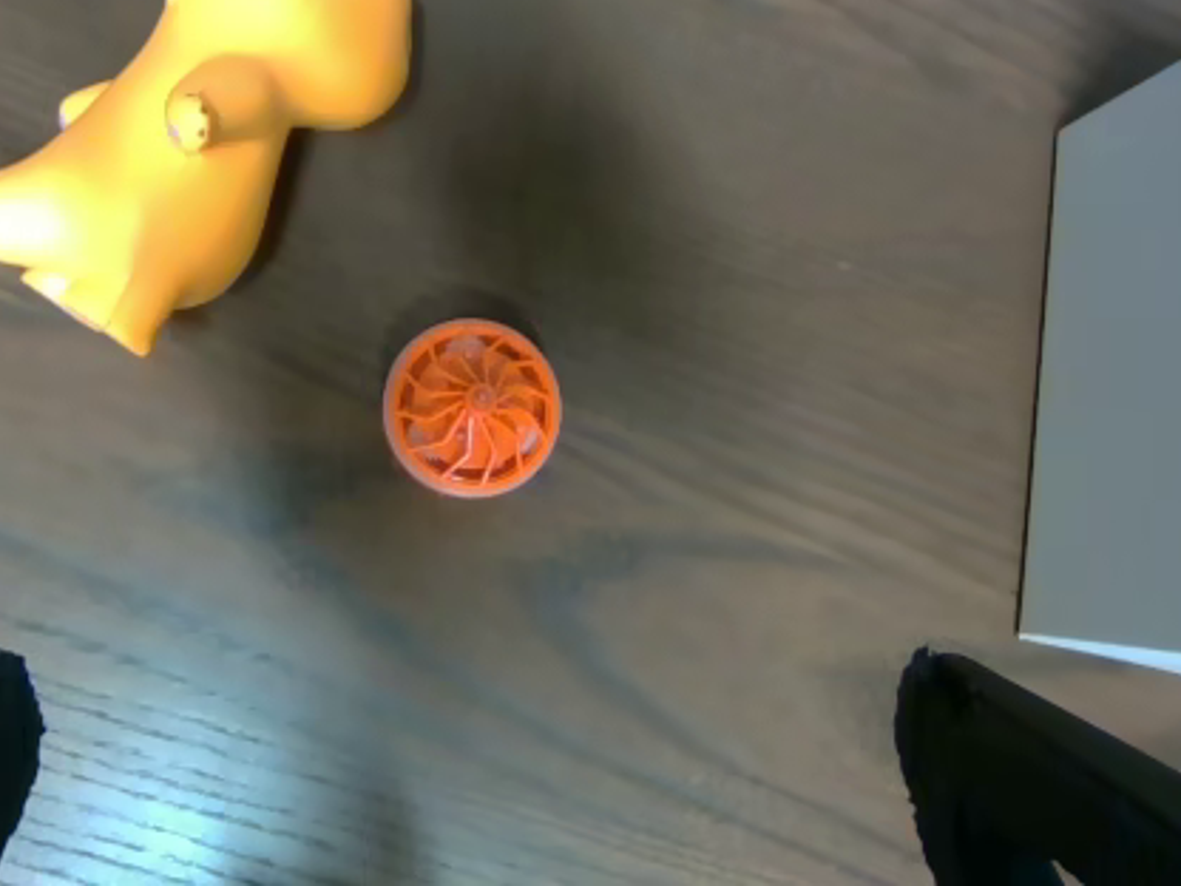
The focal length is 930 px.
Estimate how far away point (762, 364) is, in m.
0.31
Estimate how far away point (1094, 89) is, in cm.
34.4
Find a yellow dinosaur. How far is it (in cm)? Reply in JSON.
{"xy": [183, 134], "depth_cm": 20.9}
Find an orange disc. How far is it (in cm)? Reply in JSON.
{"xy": [469, 410], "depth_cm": 26.0}
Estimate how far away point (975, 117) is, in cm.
33.4
